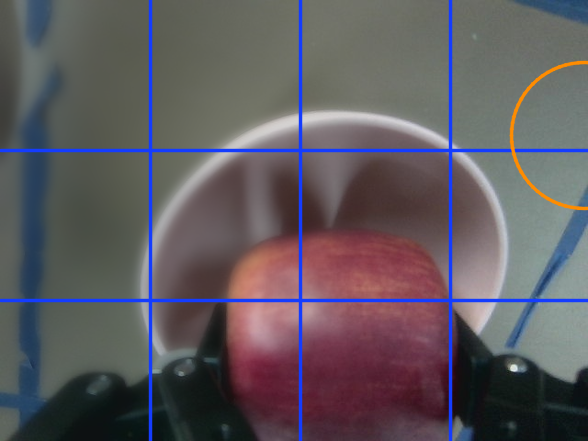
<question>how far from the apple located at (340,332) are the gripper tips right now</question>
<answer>4.3 cm</answer>
